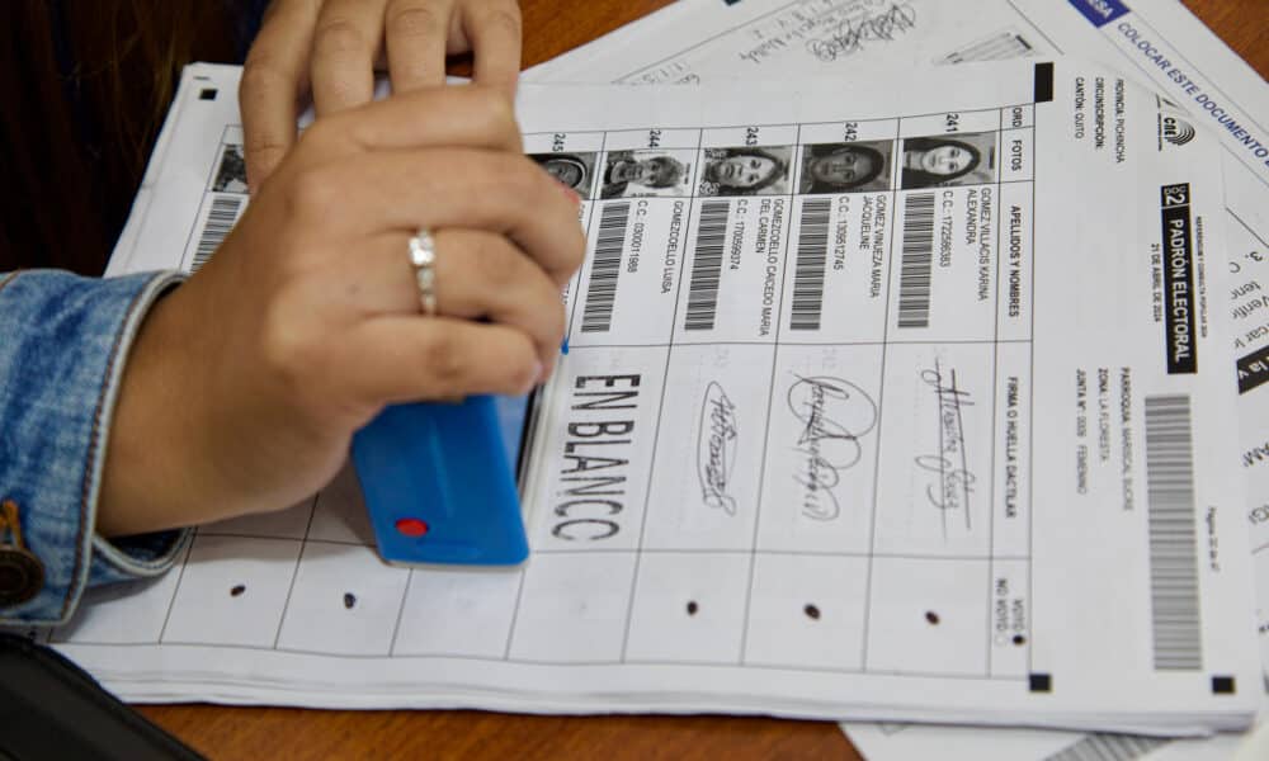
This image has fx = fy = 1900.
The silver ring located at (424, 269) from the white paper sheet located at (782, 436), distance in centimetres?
10.2
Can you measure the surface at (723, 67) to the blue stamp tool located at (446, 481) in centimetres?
17.6
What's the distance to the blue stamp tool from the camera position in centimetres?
44.6
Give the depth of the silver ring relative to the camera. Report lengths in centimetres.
42.1
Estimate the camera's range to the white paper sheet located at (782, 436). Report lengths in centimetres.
46.7
